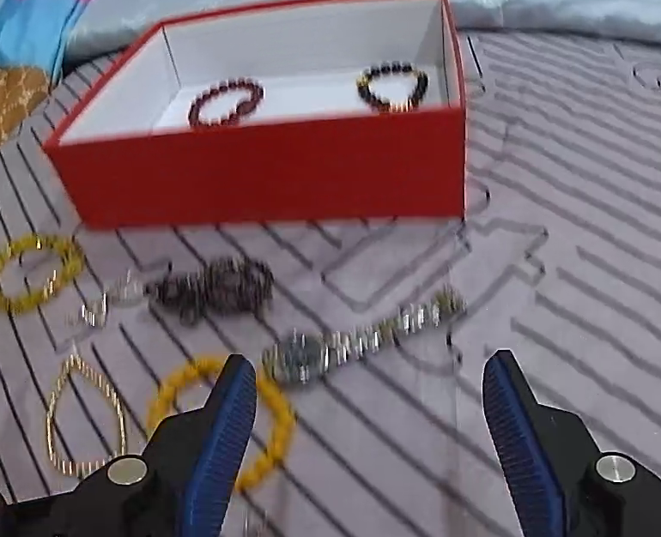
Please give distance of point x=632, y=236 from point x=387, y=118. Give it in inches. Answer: Approximately 5.4 in.
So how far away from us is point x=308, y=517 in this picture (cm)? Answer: Approximately 18.0 cm.
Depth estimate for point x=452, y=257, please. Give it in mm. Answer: Approximately 250 mm.
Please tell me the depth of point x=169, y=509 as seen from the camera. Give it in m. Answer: Approximately 0.075 m.
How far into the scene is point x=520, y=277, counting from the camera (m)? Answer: Approximately 0.236 m.
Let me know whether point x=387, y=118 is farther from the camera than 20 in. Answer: No.
